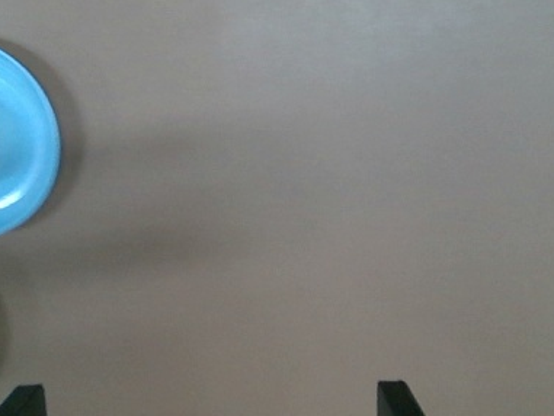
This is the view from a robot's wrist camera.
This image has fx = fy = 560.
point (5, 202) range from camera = 22 inches
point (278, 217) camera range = 23 inches
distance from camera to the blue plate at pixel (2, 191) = 22 inches
